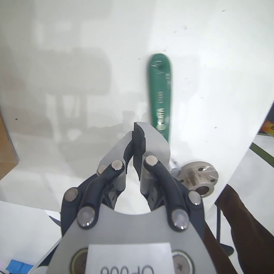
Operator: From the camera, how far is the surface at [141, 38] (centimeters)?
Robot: 10.1 cm, roughly.
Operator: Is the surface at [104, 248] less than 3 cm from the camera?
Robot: nope
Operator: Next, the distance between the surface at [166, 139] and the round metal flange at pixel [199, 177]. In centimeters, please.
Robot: It's about 7.0 cm.
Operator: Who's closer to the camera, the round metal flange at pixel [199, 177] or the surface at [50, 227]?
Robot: Closer: the round metal flange at pixel [199, 177]
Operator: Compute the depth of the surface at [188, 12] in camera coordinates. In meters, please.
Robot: The surface at [188, 12] sits about 0.089 m away.
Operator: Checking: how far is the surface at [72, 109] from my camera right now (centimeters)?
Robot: Close to 13.5 cm.
